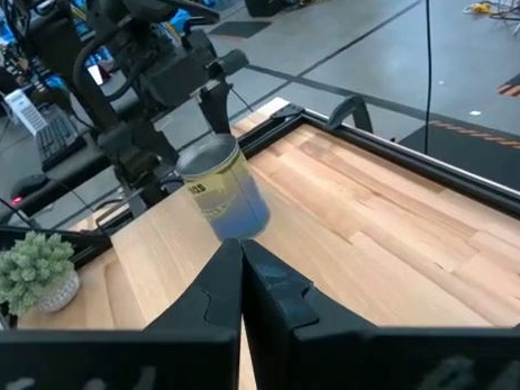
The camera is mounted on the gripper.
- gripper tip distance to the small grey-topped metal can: 23.5 centimetres
